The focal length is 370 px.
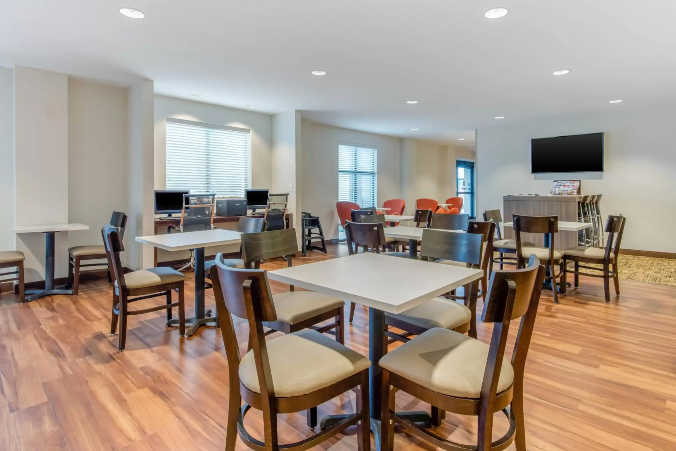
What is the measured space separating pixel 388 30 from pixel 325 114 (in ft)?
12.2

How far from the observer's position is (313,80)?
477cm

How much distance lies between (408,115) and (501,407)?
6395mm

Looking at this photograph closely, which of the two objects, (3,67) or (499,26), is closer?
(499,26)

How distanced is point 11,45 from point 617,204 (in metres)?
9.16

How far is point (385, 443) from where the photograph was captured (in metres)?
1.43

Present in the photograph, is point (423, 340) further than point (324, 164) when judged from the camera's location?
No

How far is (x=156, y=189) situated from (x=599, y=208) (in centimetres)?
784

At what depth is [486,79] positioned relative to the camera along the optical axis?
15.4 feet

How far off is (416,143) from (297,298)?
9.09 meters

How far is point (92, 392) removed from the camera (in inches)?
85.0

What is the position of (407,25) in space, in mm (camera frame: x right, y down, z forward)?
(589, -1697, 3166)

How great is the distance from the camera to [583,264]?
18.3ft

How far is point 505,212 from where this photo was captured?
6973 millimetres

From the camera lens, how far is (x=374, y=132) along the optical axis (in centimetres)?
918

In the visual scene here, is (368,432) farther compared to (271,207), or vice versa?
(271,207)

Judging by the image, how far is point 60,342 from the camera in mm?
2861

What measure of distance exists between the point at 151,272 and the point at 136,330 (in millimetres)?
568

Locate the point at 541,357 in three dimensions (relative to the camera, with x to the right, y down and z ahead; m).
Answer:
(1.41, 0.92, 2.58)

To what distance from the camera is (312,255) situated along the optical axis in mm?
6820

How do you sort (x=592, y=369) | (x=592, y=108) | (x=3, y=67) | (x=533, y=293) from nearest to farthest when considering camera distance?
(x=533, y=293) → (x=592, y=369) → (x=3, y=67) → (x=592, y=108)

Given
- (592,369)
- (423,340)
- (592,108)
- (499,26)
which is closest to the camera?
(423,340)

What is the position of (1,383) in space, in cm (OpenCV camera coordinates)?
(-203, 95, 225)
